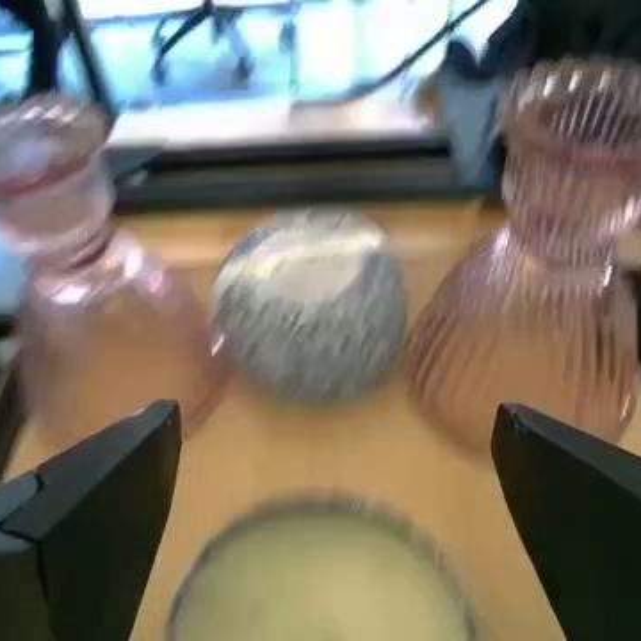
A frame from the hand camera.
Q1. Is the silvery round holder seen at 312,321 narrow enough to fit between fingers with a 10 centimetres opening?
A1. yes

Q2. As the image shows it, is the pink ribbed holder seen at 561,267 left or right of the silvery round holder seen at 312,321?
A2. right

